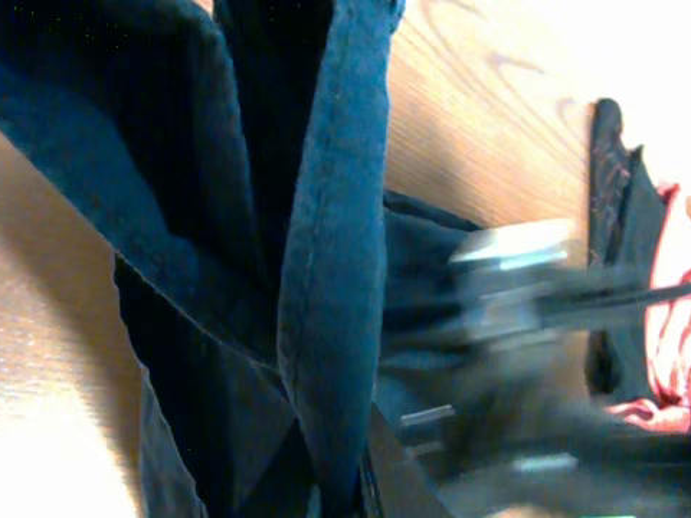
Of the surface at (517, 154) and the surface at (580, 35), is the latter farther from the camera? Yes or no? Yes.
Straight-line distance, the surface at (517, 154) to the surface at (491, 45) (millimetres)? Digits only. 113
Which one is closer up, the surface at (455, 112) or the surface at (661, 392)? surface at (455, 112)
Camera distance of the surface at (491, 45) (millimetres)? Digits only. 472
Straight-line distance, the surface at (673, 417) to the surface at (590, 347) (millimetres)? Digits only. 170
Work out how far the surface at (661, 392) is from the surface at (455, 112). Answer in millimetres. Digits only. 487
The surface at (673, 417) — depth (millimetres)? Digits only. 602
